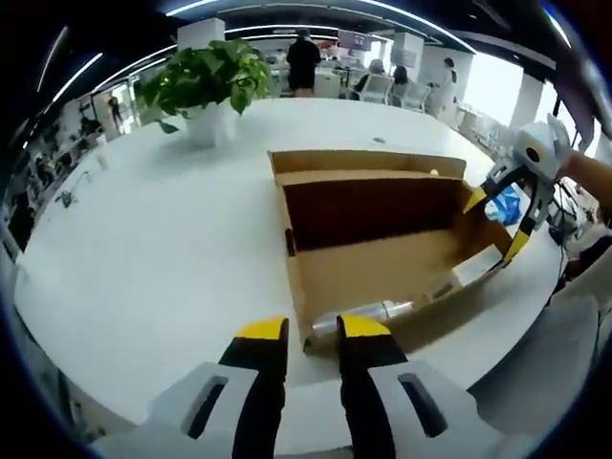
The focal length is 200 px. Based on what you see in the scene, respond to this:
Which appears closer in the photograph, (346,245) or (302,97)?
(346,245)

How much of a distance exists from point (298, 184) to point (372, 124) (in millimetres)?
590

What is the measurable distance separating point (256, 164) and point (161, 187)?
0.224 m

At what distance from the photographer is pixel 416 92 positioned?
2.312m

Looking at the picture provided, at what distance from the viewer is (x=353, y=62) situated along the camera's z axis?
2464 mm

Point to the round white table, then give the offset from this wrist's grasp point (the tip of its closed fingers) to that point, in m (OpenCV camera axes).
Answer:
(143,248), offset (-0.268, -0.018, 0.113)

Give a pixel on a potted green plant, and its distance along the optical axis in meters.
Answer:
(206, 81), 0.302 meters

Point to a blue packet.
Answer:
(505,206)

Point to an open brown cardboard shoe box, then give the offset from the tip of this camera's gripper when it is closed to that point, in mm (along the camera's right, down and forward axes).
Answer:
(382,273), offset (90, 6, 115)

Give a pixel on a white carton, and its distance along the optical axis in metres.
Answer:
(474, 268), 0.174 metres

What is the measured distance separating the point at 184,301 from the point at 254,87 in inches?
20.11

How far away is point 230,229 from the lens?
27.7cm

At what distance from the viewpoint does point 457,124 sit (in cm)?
335.3

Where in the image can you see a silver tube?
(368, 314)

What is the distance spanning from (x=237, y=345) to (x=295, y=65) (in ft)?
9.406

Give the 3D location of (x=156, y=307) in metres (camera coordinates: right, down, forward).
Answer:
(-0.196, 0.100, 0.181)

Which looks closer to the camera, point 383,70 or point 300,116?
point 300,116

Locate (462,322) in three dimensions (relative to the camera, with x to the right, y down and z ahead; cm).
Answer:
(19.5, 12.5, 18.9)

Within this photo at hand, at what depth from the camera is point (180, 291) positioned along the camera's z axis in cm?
20.3

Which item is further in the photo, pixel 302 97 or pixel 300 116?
pixel 302 97

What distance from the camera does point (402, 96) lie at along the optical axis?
2.432 m

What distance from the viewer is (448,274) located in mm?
179

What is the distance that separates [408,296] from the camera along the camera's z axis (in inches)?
8.49
